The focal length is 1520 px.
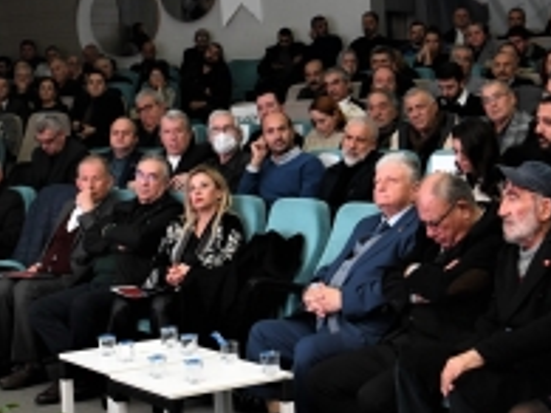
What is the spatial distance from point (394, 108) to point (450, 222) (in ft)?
10.9

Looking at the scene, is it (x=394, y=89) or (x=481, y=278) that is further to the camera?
(x=394, y=89)

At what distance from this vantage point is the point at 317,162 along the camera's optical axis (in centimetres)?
689

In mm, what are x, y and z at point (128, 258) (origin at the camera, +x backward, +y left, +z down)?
(-6295, 599, 214)

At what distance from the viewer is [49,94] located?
42.0 ft

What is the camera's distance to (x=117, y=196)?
680cm

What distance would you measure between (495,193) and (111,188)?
6.67 feet

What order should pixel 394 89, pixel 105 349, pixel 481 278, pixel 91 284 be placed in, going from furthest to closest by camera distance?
pixel 394 89, pixel 91 284, pixel 105 349, pixel 481 278

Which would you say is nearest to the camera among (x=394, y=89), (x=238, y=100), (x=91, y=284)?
(x=91, y=284)

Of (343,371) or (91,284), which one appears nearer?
(343,371)

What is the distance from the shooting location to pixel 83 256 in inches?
259

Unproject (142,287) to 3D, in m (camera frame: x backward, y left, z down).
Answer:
(-6.10, 0.52, 0.32)

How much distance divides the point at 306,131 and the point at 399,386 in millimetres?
4642

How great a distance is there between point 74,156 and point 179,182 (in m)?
1.99

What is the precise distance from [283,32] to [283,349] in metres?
9.26

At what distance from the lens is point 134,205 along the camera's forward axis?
653cm

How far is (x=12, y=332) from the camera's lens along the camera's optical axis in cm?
676

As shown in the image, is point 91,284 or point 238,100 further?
point 238,100

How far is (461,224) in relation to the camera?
15.2ft

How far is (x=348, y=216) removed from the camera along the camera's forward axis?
5649 mm

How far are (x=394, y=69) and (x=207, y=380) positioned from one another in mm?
5634

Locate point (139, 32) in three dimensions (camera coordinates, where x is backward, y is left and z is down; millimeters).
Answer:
(-15838, 1393, -1797)

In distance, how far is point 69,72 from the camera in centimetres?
1403
